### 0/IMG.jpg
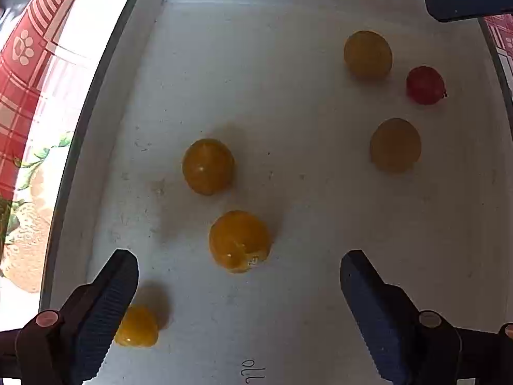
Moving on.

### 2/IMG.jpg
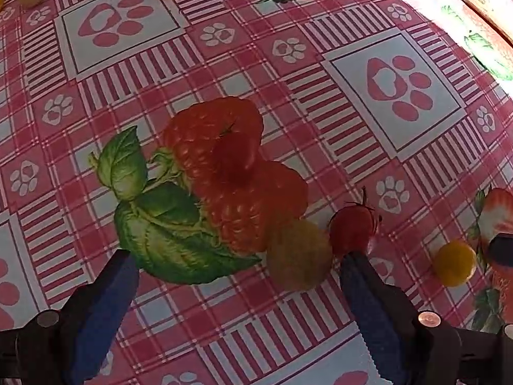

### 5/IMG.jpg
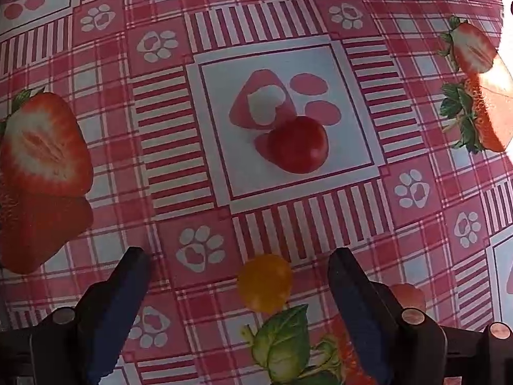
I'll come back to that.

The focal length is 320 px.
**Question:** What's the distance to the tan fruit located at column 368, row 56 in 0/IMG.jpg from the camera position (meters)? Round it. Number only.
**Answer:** 0.14

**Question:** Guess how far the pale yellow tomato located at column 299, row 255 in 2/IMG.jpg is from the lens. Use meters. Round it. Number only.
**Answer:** 0.11

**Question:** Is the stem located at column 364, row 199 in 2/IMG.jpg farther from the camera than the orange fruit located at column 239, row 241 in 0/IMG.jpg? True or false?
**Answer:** true

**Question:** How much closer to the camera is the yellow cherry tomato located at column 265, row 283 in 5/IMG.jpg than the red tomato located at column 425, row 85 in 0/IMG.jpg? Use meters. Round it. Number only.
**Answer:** 0.03

